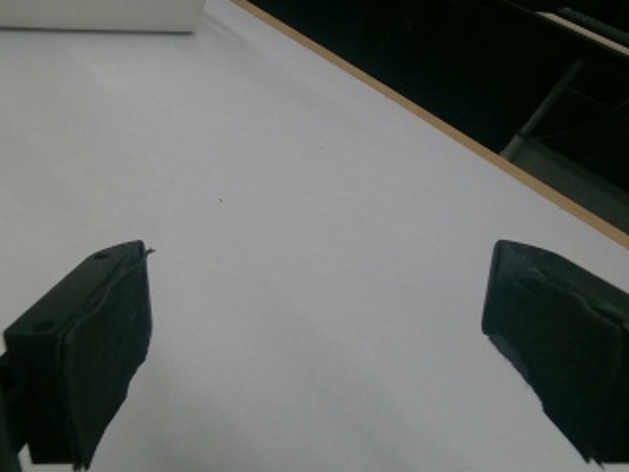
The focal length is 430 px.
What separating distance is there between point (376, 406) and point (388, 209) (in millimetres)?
148

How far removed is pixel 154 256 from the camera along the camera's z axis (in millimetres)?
186

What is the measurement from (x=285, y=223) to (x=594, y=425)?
0.185 metres

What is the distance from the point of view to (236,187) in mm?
247

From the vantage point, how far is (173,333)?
0.163 metres

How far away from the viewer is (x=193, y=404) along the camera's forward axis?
14.6 centimetres

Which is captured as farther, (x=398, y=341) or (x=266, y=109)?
(x=266, y=109)

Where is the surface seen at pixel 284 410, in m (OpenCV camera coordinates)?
(-0.012, 0.065, 0.158)

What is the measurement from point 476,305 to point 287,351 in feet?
0.409

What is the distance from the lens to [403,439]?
0.554 feet

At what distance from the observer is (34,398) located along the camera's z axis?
0.060 m

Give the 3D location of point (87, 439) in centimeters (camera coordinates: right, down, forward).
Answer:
(-3.6, 3.2, 6.5)

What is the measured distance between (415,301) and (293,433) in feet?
0.348

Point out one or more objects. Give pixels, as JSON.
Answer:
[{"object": "bin", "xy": [28, 12]}]

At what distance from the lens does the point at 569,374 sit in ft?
0.242

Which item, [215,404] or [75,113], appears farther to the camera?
[75,113]

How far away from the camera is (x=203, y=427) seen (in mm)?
142

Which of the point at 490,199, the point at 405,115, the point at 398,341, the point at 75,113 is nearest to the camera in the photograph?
the point at 398,341
